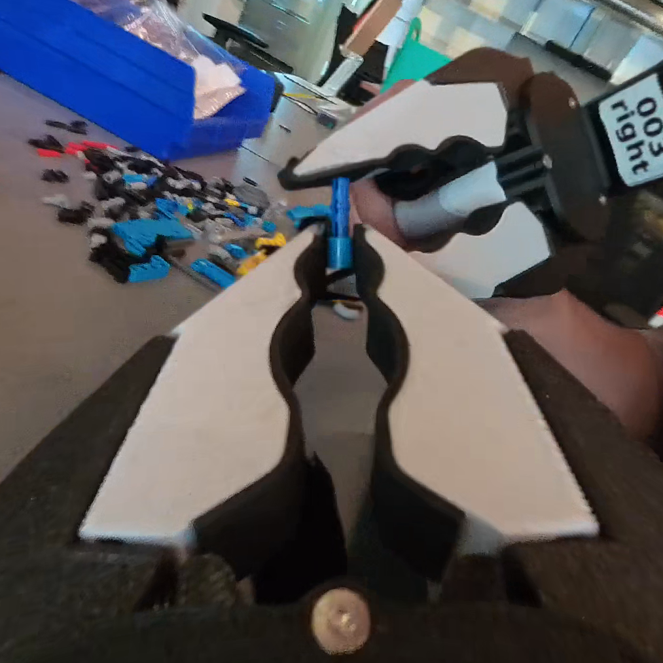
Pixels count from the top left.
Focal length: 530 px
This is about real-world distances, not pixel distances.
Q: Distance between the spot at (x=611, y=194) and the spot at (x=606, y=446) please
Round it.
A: Best guess: 19cm.
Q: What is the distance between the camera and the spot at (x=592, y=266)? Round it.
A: Estimated at 139cm.
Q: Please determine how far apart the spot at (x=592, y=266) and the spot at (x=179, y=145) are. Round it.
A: About 122cm.
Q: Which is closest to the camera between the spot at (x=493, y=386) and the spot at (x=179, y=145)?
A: The spot at (x=493, y=386) is closest.
